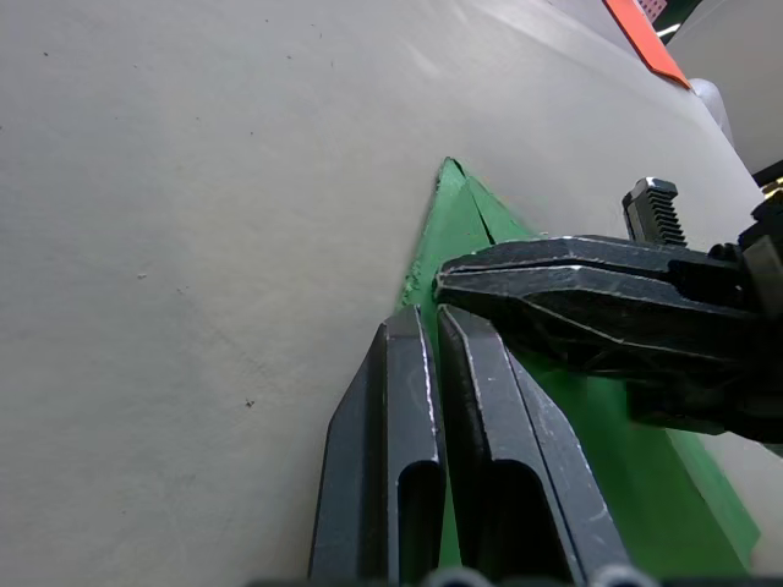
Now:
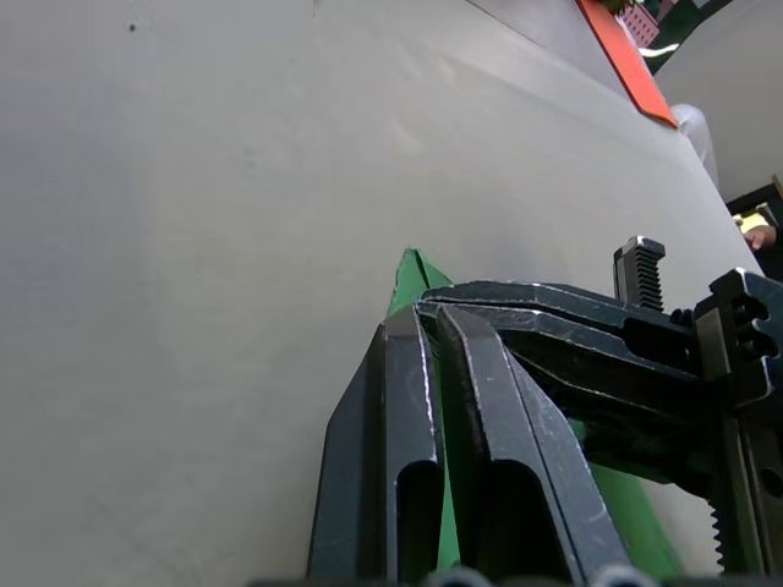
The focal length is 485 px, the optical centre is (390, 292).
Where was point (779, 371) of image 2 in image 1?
out of view
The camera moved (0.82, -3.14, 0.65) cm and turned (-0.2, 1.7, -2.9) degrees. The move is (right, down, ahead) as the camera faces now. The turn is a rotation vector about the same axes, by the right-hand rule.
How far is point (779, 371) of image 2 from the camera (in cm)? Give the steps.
Same point in image 1: out of view, so can't triangulate
Depth ~ 10.5 cm
